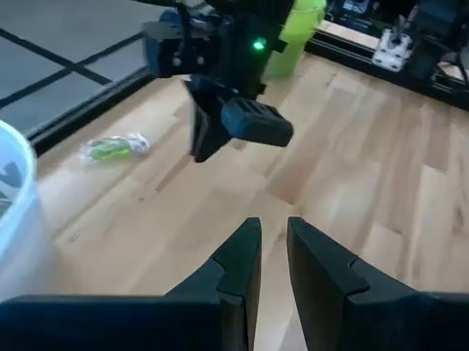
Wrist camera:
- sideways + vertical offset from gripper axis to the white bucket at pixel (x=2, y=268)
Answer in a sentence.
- Depth aside, aligning with the white bucket needs a move of 6.3 inches left and 2.4 inches down.
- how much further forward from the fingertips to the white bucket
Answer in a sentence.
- The remaining forward travel before the fingers are even with the white bucket is 2.5 inches.
